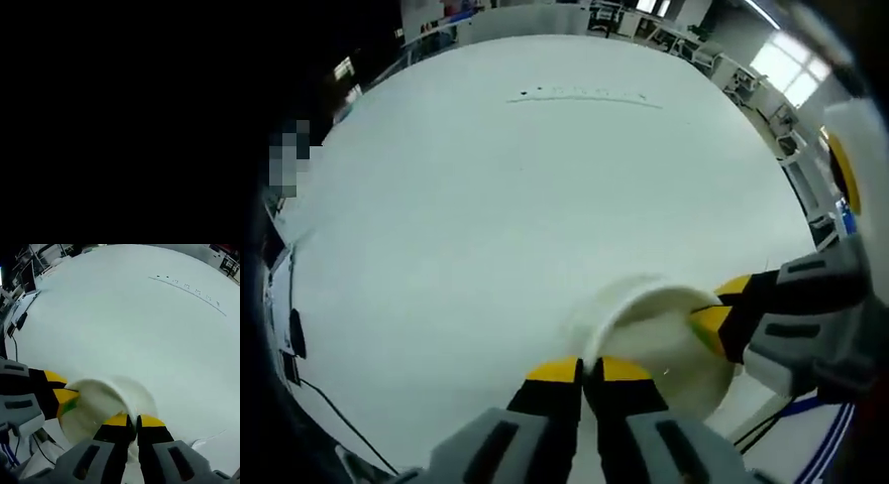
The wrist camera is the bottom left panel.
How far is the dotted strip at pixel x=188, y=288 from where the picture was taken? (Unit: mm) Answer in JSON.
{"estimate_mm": 230}

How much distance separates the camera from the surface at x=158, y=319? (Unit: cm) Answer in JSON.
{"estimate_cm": 21.9}

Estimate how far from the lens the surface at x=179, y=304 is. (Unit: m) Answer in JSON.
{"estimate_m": 0.220}

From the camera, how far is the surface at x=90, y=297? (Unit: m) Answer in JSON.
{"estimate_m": 0.275}

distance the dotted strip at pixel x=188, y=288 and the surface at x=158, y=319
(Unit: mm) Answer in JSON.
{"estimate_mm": 208}

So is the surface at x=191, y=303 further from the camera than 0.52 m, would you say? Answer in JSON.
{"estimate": false}

